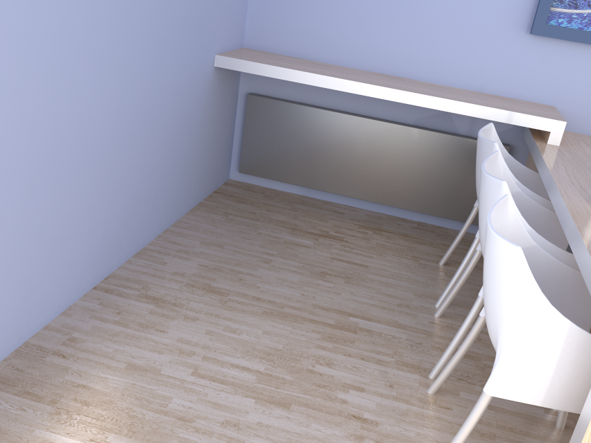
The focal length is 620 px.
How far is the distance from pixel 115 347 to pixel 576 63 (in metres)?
2.74

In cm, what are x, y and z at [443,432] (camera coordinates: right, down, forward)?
(49, 70, 202)

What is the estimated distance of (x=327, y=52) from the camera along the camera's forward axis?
141 inches

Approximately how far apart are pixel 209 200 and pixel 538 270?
2132 mm

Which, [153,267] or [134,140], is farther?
[153,267]

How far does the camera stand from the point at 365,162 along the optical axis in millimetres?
3678

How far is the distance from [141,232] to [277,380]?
43.7 inches

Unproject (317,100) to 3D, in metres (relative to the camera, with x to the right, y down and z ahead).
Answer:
(0.13, -0.73, 3.70)

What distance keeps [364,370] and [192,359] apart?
0.63 m

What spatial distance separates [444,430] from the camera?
2.03m

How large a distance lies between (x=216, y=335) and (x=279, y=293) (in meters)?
0.45

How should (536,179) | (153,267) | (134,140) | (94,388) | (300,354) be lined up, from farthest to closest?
(536,179) > (153,267) > (134,140) > (300,354) > (94,388)

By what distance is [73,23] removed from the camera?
6.62ft

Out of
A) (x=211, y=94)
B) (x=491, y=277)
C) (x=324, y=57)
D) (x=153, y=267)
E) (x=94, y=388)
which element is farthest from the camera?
(x=324, y=57)

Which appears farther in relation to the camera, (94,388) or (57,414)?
(94,388)

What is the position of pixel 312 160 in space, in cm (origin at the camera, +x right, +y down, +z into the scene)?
(10, -37, 376)

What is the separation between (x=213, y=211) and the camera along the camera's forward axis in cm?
349

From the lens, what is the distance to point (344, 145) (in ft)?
12.1

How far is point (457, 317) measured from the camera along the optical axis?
9.03ft

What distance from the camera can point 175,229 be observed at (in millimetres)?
3186

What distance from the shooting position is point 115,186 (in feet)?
8.35

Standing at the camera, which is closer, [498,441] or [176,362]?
[498,441]

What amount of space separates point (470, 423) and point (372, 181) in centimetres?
218
